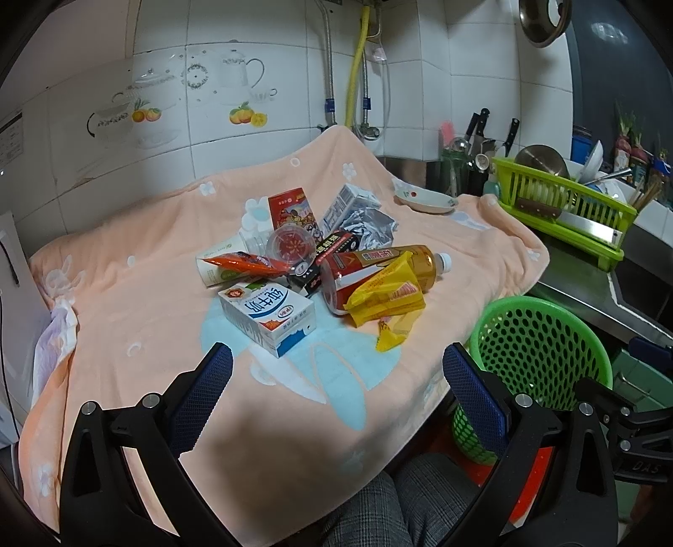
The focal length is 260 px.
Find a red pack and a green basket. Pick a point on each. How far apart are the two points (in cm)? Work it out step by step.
Red pack: pixel (288, 208), depth ~ 36.4 cm
Green basket: pixel (526, 341), depth ~ 39.3 cm
Offset across the image ~ 49.2 cm
Depth offset = 39.3 - 36.4 = 2.9 cm
Distance = sqrt(offset across the image**2 + depth offset**2) = sqrt(49.2**2 + 2.9**2) = 49.3 cm
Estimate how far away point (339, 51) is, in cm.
55.4
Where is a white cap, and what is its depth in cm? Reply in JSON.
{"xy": [442, 261], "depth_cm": 34.4}
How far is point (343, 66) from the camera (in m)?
0.585
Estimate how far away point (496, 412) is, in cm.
6.1
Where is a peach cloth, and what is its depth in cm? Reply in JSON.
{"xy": [288, 443], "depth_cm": 17.8}
